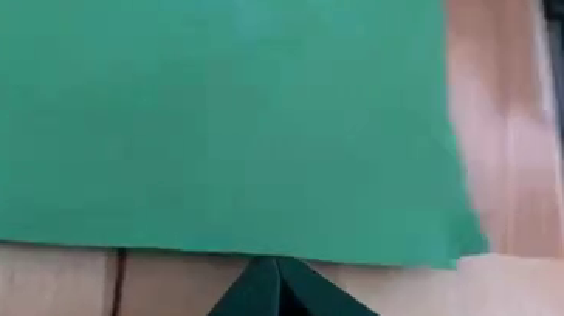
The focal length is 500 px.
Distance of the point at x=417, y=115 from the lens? 15.7 centimeters
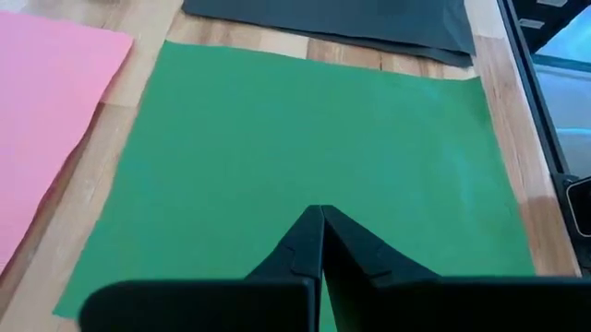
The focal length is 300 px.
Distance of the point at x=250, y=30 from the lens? 29.9 centimeters
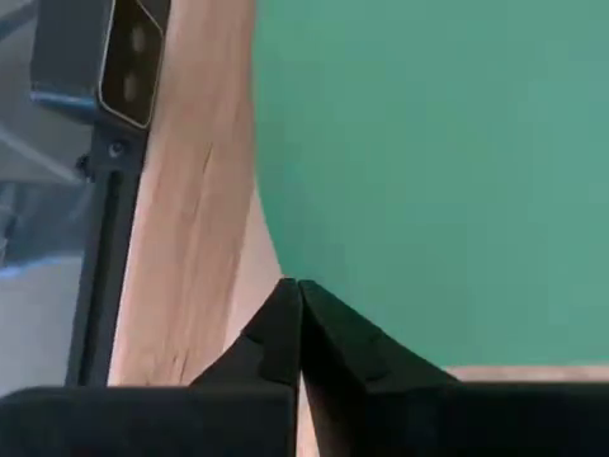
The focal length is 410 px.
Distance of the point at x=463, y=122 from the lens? 18.7 centimeters
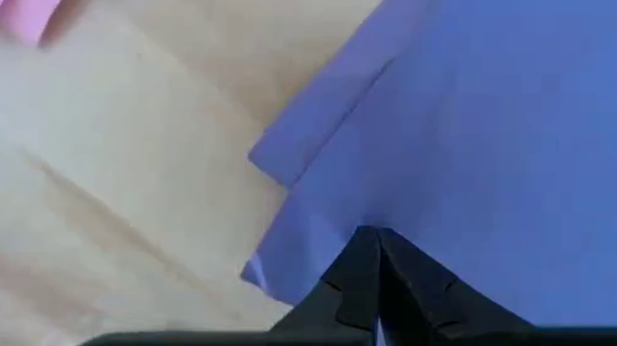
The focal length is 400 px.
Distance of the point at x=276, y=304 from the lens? 11.7 centimeters
